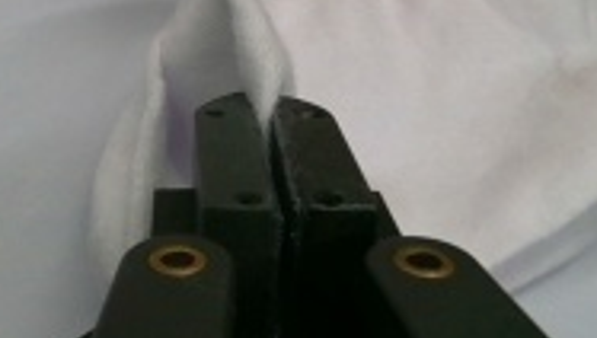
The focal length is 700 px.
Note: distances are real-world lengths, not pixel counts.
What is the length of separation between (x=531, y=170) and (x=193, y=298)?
11.9 cm

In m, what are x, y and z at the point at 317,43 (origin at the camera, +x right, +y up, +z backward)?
(0.004, 0.031, -0.171)

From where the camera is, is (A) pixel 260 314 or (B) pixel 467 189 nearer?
(A) pixel 260 314

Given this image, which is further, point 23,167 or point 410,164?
point 410,164

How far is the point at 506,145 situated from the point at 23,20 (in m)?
0.116

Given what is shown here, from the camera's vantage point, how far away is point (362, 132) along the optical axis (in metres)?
0.164

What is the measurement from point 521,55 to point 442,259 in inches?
5.23

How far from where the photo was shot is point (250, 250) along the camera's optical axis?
80mm

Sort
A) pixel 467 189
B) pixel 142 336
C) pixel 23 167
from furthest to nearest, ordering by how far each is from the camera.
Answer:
1. pixel 467 189
2. pixel 23 167
3. pixel 142 336

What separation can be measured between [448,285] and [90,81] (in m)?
0.095

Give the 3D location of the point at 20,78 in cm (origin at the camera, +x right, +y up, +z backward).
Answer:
(-5.6, 1.8, -13.3)

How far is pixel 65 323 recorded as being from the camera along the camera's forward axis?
0.115m

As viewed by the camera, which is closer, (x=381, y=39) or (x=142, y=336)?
(x=142, y=336)

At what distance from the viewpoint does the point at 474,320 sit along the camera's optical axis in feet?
0.223

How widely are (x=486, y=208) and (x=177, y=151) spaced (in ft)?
0.232

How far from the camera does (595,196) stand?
0.163 metres

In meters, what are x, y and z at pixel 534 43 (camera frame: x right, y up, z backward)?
(0.063, 0.035, -0.201)

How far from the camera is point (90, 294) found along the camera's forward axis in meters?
0.119

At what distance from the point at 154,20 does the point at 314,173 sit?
0.085 m

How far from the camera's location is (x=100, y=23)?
150 mm

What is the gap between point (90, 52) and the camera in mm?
145

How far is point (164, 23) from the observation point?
159 mm

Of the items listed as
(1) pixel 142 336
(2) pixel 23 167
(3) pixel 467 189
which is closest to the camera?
(1) pixel 142 336
